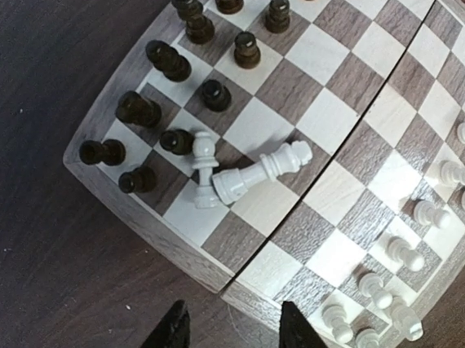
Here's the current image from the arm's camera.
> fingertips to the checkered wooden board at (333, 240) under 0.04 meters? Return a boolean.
False
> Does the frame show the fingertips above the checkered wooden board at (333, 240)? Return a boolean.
False
